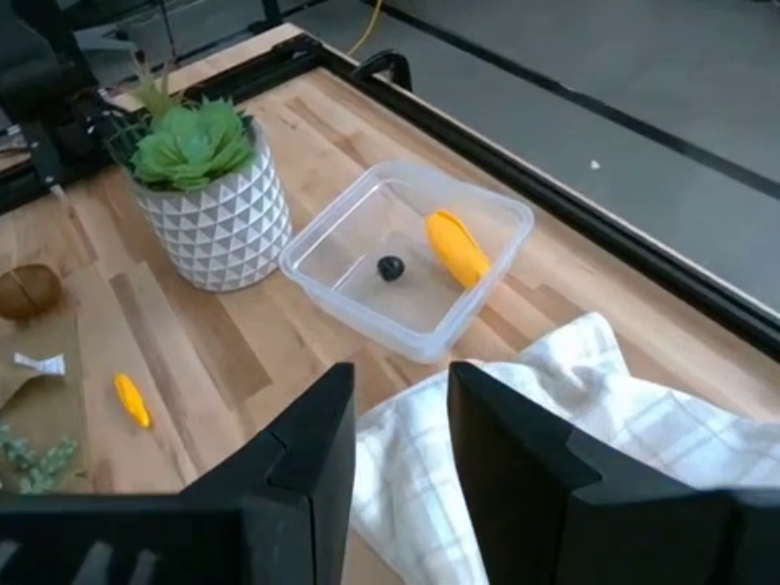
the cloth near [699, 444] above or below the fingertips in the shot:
below
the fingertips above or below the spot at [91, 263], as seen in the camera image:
below
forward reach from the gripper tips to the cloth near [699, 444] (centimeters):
19
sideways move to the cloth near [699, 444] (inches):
8 to the right
